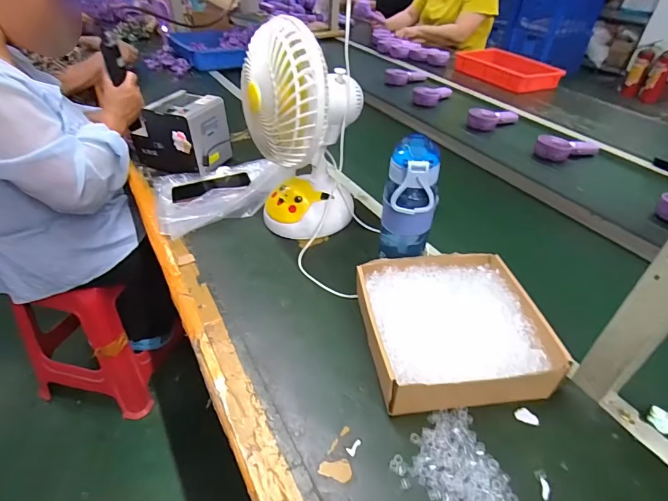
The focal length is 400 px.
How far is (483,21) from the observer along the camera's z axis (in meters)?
1.888

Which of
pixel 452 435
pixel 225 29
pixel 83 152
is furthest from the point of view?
pixel 225 29

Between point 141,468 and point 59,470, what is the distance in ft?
0.705

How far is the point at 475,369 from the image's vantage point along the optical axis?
467mm

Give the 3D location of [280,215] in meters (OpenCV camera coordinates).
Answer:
(-0.095, -0.062, 0.720)

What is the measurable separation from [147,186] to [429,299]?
63.4cm

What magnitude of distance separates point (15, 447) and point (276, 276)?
0.978m

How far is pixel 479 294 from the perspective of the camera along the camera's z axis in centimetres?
55.1

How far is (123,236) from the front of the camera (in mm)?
923

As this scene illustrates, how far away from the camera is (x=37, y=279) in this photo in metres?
0.886

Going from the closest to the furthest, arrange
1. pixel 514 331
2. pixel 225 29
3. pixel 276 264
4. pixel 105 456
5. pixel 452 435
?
pixel 452 435, pixel 514 331, pixel 276 264, pixel 105 456, pixel 225 29

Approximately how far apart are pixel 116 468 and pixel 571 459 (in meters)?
1.101

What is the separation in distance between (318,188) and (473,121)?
703 millimetres

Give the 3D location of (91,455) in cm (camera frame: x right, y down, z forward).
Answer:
(-66.2, 56.0, 107.6)

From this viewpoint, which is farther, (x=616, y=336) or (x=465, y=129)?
(x=465, y=129)

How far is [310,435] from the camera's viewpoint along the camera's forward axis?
45.6 cm

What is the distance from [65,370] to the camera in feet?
3.747

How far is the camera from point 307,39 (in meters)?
0.546

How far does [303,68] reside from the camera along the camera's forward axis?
1.782 ft

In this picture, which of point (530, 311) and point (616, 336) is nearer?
point (616, 336)

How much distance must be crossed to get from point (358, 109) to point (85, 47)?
119.1 centimetres

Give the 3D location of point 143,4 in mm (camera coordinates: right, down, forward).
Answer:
(-1035, -1333, 2176)

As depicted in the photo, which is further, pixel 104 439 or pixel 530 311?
pixel 104 439
